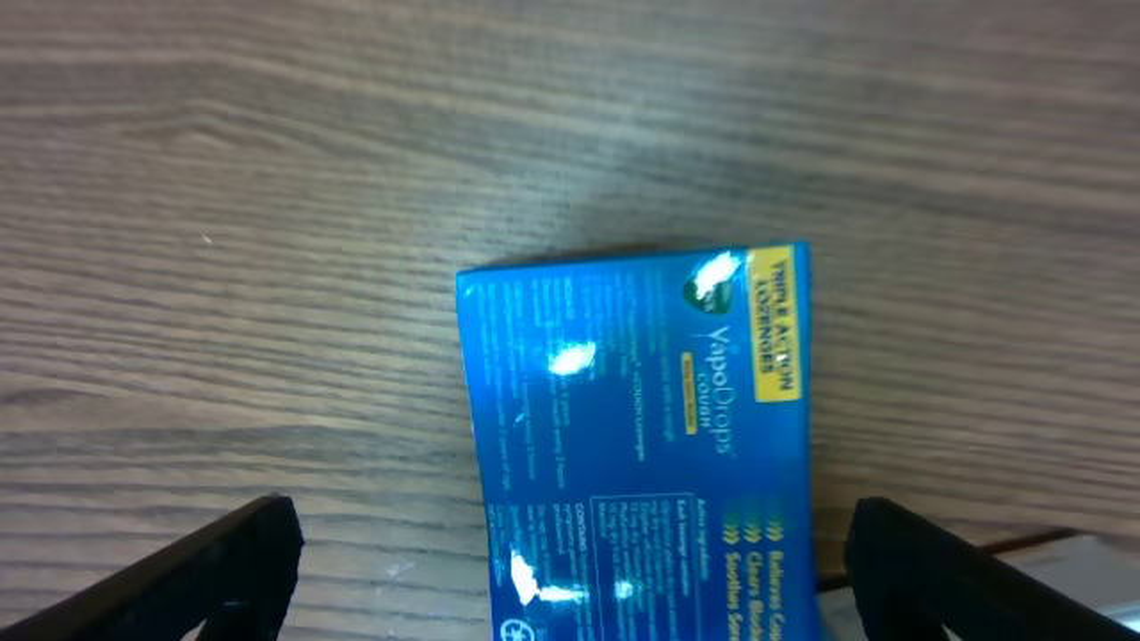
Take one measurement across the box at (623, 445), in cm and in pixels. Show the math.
True size: about 7.6 cm
Edges: (477, 448), (806, 442)
Apparent size = sqrt((806 - 477)^2 + (448 - 442)^2) = 329 px
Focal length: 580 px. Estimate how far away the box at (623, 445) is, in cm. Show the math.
Depth = focal length * true size / apparent size = 580 * 7.6 / 329 = 13.4 cm
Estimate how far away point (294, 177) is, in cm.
16.4
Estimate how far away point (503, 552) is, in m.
0.140
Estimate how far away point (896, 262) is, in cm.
15.3
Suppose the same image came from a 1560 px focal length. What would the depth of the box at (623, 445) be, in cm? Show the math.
Depth = focal length * true size / apparent size = 1560 * 7.6 / 329 = 36.0 cm
